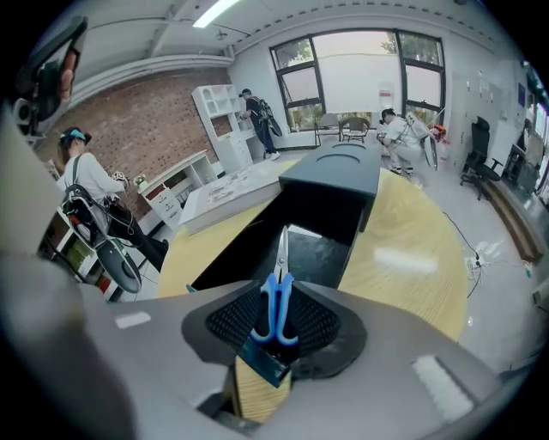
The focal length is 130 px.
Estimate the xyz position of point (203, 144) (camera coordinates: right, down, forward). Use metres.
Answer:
(-1.495, -1.495, 2.247)

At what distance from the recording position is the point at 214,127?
2260mm

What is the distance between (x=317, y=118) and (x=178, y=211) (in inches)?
128.69

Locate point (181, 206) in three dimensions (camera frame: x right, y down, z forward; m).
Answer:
(-1.758, -0.199, 2.072)

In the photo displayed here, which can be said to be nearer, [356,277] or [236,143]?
[356,277]

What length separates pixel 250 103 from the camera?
1981 millimetres

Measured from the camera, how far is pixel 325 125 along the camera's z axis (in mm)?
2150

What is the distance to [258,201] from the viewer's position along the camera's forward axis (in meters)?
0.276

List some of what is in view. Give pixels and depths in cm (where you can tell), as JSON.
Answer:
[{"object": "blue-handled scissors", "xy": [276, 296]}, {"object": "dark teal container", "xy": [333, 180], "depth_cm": 16.4}, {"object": "round wooden table", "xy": [411, 248]}]

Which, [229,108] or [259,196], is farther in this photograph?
[229,108]

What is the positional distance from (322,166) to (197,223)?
10.62 inches

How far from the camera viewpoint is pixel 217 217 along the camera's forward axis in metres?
0.263

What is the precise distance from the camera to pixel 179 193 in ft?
6.577

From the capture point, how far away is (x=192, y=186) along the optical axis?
86.00 inches

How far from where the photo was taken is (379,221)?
0.168 metres

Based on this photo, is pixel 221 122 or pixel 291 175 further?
pixel 221 122

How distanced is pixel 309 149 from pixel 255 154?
132.8 cm

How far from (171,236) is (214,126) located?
2.335 metres
